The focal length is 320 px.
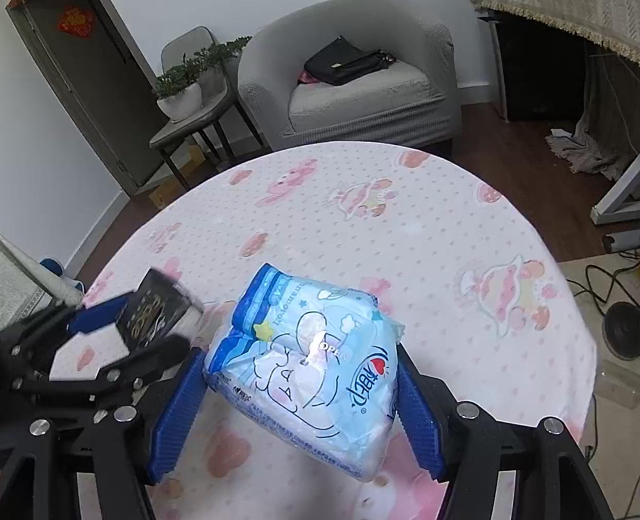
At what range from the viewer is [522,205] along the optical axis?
84.0 cm

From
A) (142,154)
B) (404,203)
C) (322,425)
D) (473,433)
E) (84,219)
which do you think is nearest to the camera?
(473,433)

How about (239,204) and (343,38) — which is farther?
(343,38)

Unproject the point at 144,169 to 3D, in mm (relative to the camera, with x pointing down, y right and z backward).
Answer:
(-759, -1444, -2272)

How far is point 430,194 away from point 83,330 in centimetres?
28.0

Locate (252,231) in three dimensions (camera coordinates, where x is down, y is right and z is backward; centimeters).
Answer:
(-2.7, -6.2, -29.0)

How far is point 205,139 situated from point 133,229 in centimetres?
71.1

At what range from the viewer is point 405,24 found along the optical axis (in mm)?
826

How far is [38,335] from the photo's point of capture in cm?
13.7

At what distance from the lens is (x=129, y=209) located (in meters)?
2.035

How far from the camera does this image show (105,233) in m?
1.927

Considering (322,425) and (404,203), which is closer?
(322,425)

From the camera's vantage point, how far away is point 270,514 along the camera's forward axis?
4.78 inches

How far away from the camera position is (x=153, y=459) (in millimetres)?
57

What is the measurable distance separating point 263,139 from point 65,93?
161.1 centimetres

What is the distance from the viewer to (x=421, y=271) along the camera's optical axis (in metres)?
0.196

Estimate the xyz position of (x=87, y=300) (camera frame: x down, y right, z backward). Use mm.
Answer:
(51, -295, -324)

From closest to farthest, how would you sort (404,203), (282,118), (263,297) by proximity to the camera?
(263,297) < (404,203) < (282,118)

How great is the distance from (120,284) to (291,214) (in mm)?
219

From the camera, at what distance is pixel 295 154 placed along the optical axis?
0.367 m

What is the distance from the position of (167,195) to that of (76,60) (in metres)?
1.492

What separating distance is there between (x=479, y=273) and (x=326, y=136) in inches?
35.56

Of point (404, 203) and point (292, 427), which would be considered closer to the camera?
point (292, 427)
